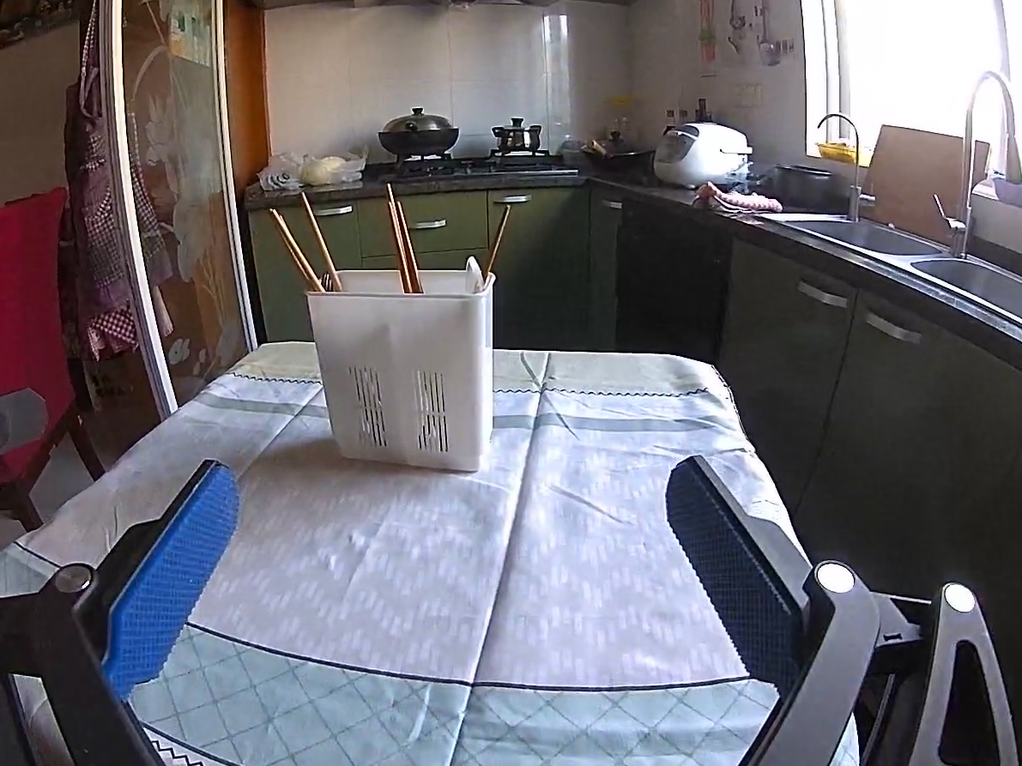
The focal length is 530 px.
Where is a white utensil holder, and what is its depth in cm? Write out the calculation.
Location: (405, 365)
Endpoints: (320, 368), (492, 370)
Size in the image = sqrt((492 - 320)**2 + (370 - 368)**2) = 172 px
True size ~ 14.0 cm
Depth = focal length * true size / size in the image = 530 * 14.0 / 172 = 43.1 cm
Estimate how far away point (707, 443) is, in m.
0.436
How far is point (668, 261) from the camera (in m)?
1.382
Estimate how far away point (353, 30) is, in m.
2.081
